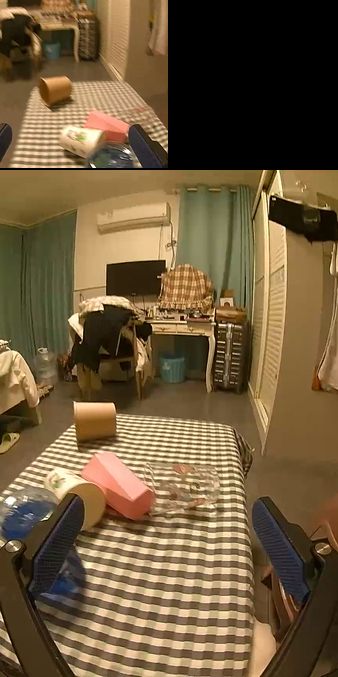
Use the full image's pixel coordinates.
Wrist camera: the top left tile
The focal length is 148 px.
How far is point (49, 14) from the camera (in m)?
2.295
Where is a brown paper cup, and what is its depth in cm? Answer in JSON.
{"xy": [55, 90], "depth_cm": 44.2}
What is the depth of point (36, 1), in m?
2.352
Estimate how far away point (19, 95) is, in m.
1.516
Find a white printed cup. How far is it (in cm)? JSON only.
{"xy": [81, 141], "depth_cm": 26.1}
